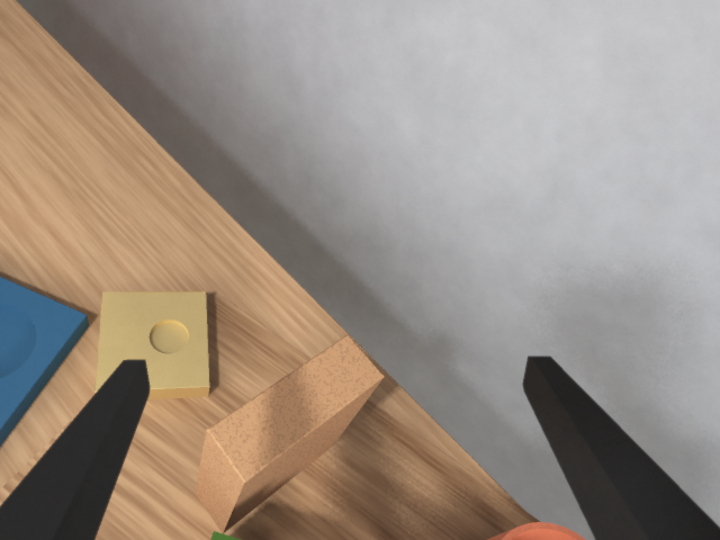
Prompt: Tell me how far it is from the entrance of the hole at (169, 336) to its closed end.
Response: 0.4 cm

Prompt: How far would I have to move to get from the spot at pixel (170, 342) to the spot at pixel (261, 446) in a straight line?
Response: 14.5 cm

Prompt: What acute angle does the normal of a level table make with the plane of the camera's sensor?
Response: 51 deg

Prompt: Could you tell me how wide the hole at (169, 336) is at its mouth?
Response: 2.5 cm

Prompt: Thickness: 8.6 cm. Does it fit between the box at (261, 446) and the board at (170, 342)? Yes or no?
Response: no

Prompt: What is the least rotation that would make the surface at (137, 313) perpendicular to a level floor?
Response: 90 deg

